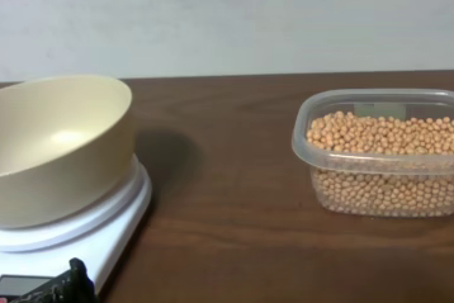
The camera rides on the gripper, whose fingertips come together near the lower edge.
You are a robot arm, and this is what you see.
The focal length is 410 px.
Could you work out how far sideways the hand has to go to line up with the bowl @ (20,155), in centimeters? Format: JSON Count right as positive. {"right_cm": -25.7}
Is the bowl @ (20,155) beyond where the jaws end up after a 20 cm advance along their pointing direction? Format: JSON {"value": true}
